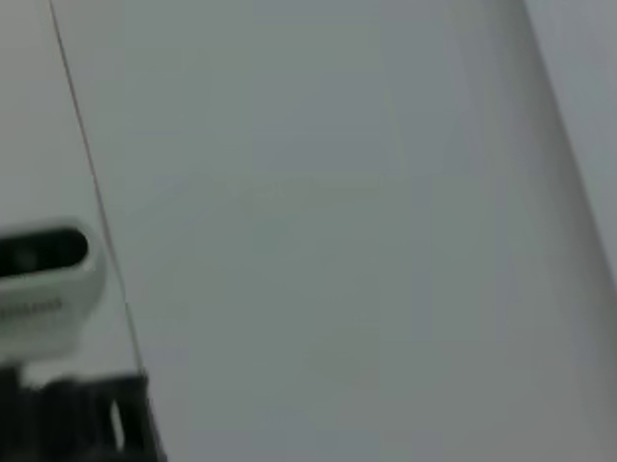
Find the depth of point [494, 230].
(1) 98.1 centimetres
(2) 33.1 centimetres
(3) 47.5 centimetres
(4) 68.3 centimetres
(1)
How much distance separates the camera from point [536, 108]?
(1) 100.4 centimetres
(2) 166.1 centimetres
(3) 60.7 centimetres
(1)
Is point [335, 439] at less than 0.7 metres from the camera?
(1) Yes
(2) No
(2)
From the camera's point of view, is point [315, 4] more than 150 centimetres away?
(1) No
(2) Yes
(1)
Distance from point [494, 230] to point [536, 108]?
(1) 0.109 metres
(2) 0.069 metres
(1)
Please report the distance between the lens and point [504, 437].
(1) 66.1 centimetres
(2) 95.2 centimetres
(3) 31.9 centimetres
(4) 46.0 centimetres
(2)
